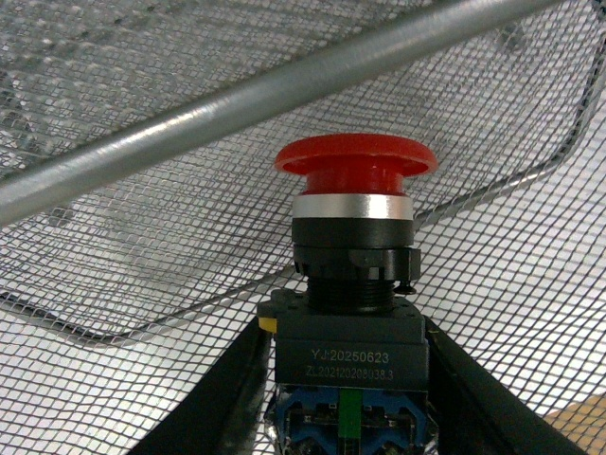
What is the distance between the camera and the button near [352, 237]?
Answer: Approx. 7.8 cm.
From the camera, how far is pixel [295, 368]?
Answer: Approx. 7.8 cm.
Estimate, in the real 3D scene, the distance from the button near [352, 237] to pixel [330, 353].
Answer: Approx. 2.4 cm.
